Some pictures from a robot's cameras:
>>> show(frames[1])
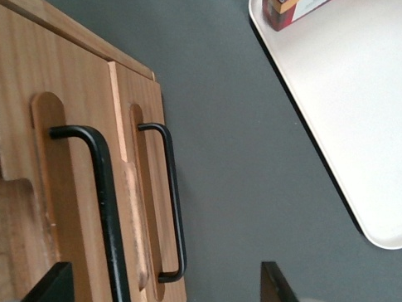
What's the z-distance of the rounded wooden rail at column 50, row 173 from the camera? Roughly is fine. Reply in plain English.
The rounded wooden rail at column 50, row 173 lies at roughly 179 mm from the camera.
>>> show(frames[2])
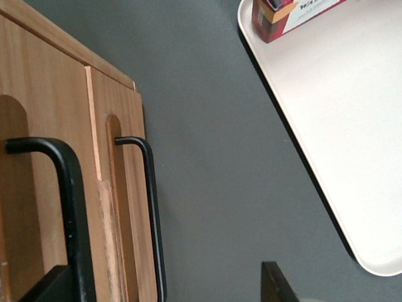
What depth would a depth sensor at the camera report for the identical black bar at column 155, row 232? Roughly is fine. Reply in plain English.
Along the camera's viewing axis, the identical black bar at column 155, row 232 is 291 mm out.
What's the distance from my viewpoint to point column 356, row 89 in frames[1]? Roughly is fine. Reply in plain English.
The camera sees point column 356, row 89 in frames[1] at a depth of 415 mm.
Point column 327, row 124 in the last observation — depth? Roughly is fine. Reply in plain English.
Seen from the camera, point column 327, row 124 in the last observation lies at a depth of 398 mm.
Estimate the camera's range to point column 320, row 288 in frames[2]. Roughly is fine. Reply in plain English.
Point column 320, row 288 in frames[2] is at a depth of 408 mm.
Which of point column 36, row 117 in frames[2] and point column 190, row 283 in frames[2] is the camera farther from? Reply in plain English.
Of point column 36, row 117 in frames[2] and point column 190, row 283 in frames[2], the more distant from the viewpoint is point column 190, row 283 in frames[2].
